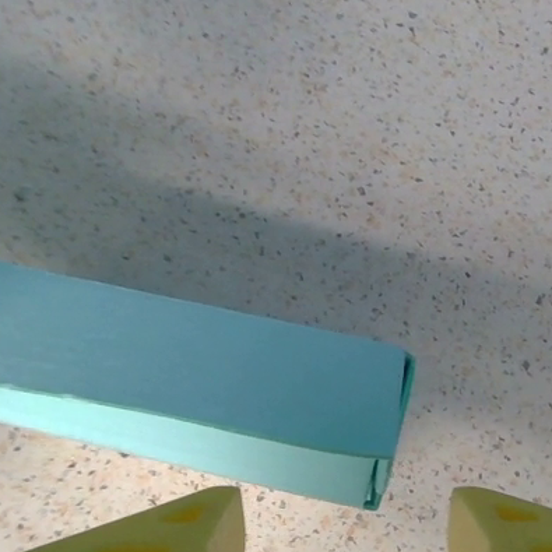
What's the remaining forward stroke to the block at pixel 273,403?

34 millimetres

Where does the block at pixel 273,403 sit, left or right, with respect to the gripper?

left

